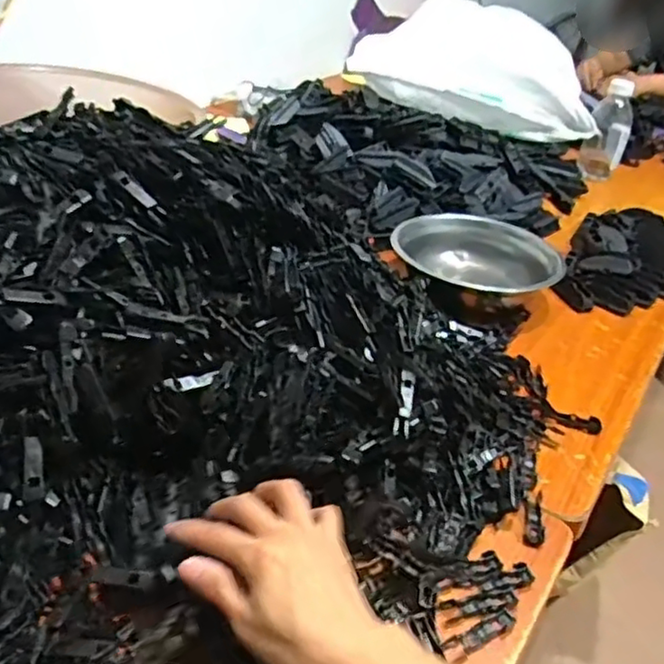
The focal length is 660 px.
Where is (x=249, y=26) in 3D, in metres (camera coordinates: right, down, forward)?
(-0.220, -0.817, 1.784)

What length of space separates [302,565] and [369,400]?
0.157 meters

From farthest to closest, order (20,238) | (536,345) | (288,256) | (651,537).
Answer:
(651,537), (536,345), (288,256), (20,238)

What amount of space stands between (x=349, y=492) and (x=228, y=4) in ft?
5.359

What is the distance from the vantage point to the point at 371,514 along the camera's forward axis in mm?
478

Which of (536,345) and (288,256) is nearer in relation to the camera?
(288,256)

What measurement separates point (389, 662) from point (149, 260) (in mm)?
307

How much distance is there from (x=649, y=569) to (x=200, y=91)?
1.588 metres

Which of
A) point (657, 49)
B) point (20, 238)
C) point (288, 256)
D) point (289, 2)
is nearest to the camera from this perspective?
point (20, 238)

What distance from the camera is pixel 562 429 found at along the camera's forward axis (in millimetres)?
604

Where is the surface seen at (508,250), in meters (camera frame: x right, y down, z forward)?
(0.219, -0.101, 0.827)

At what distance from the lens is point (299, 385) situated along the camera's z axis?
0.486m

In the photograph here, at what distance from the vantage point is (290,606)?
0.350m

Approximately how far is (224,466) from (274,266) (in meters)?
0.160

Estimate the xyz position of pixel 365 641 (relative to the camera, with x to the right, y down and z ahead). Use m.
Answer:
(0.018, 0.165, 0.349)

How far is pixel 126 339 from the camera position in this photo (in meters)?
0.431

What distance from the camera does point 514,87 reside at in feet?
3.958

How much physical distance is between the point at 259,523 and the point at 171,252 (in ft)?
0.704

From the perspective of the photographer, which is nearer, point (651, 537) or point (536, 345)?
point (536, 345)

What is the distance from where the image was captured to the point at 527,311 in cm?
78.6

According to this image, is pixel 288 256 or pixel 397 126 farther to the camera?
pixel 397 126

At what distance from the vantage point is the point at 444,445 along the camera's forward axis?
0.528 metres

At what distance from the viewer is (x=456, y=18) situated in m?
1.378
